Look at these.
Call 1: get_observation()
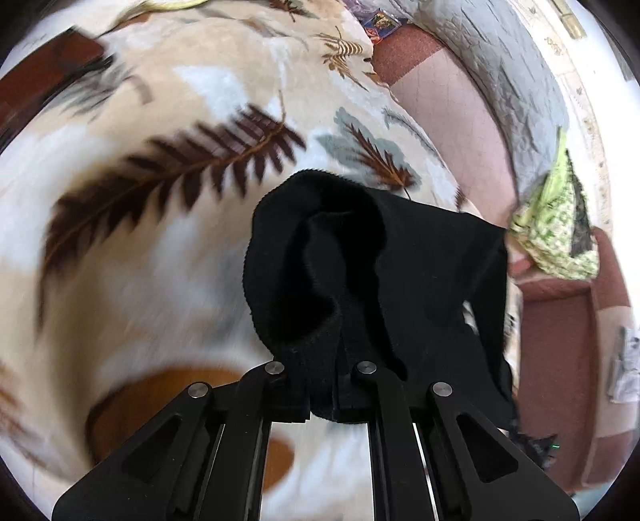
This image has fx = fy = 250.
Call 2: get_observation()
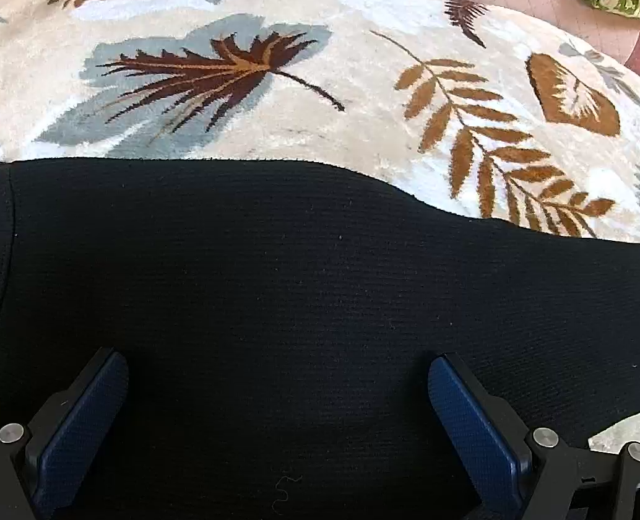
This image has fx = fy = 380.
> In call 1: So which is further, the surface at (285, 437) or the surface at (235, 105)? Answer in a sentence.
When the surface at (285, 437) and the surface at (235, 105) are compared by camera distance, the farther is the surface at (235, 105).
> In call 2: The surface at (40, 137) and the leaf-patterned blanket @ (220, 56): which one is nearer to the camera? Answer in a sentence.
Of the surface at (40, 137) and the leaf-patterned blanket @ (220, 56), the camera is closer to the surface at (40, 137).
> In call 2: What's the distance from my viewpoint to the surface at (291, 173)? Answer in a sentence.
Along the camera's viewing axis, the surface at (291, 173) is 123 mm out.
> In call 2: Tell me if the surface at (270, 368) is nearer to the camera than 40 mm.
no
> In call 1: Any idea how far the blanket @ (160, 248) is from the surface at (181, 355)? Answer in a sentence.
Measured in 3D, the distance from the blanket @ (160, 248) to the surface at (181, 355) is 53 mm.
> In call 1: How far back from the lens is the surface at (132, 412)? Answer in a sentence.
The estimated depth of the surface at (132, 412) from the camera is 75 mm.
